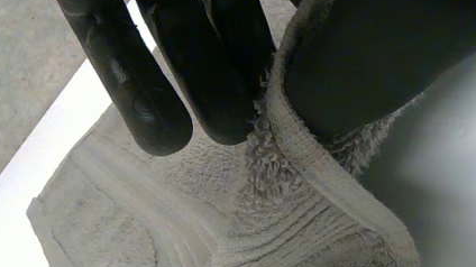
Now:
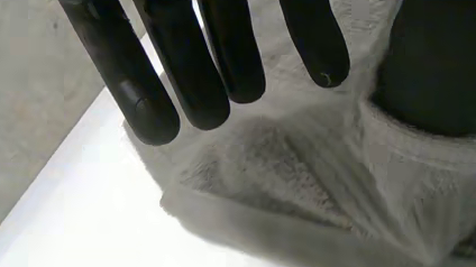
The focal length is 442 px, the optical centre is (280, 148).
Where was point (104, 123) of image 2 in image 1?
[23, 187]
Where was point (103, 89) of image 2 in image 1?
[19, 149]
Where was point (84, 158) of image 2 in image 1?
[2, 225]
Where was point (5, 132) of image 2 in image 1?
out of view
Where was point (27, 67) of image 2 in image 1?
out of view
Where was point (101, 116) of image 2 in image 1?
[18, 178]
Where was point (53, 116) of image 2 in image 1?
out of view
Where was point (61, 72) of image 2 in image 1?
out of view
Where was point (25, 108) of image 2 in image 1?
out of view
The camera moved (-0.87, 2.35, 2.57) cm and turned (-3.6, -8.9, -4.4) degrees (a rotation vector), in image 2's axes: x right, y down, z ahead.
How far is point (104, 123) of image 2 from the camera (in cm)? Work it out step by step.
Same point in image 1: (23, 187)
Lens distortion: small
With the camera's turn undone = (23, 187) rotated by (3.6, 8.9, 4.4) degrees = (107, 141)
Shift in y = 141 - 123 = 18 px
Pixels from centre = 141 - 148 = -7 px
Depth = (focal length * move down - pixels from centre * move ahead) / shift = (442 * 2.35 - (-7) * 2.57) / 18 = (1038.7 - (-17.99)) / 18 = 1056.69 / 18 = 58.7 cm
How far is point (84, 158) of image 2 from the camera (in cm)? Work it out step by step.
Same point in image 1: (2, 225)
Lens distortion: small
With the camera's turn undone = (2, 225) rotated by (3.6, 8.9, 4.4) degrees = (88, 175)
Shift in y = 175 - 158 = 17 px
Pixels from centre = 175 - 148 = 27 px
Depth = (focal length * move down - pixels from centre * move ahead) / shift = (442 * 2.35 - 27 * 2.57) / 17 = (1038.7 - 69.39) / 17 = 969.31 / 17 = 57.0 cm
